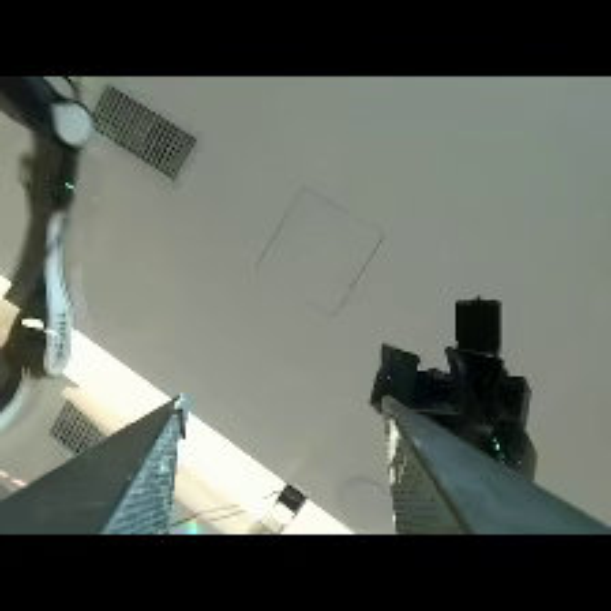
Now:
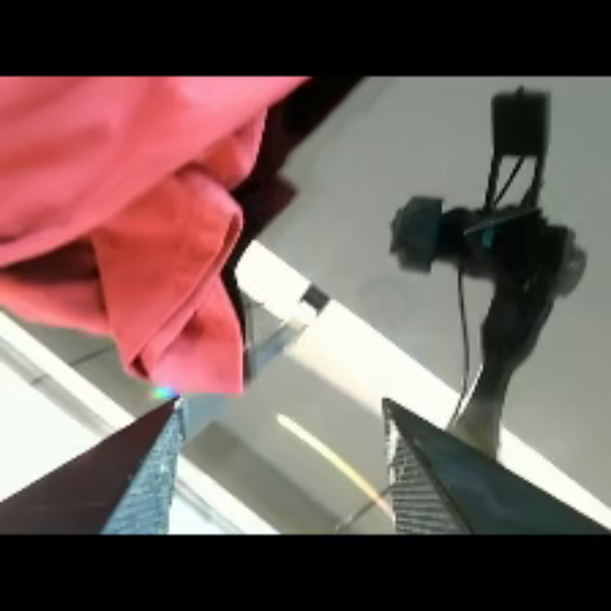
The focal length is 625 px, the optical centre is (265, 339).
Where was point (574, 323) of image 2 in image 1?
hidden
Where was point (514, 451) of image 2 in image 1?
out of view
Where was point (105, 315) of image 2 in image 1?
hidden
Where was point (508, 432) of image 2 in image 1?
out of view
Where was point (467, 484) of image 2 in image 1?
on the gripper
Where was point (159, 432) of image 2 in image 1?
on the gripper
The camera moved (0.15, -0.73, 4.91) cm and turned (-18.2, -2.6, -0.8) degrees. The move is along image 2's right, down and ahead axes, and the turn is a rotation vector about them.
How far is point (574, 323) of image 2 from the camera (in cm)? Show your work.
Same point in image 1: hidden, so can't triangulate
Depth by eye ≈ 26.4 cm
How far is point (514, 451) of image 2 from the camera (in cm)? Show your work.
Same point in image 1: out of view, so can't triangulate
Depth by eye ≈ 29.5 cm
